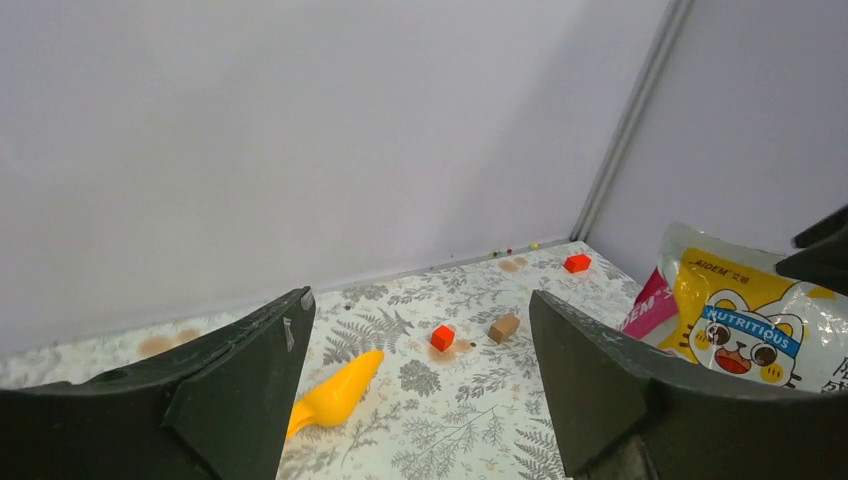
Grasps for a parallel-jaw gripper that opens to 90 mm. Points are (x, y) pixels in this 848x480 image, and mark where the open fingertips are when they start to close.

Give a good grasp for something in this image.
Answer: [[336, 366], [365, 422]]

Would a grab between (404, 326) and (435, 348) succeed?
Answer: No

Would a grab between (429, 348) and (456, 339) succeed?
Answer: Yes

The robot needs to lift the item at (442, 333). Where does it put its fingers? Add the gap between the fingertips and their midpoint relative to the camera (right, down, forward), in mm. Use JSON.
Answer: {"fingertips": [[430, 333], [454, 350]], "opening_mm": 47, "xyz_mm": [25, 147, 652]}

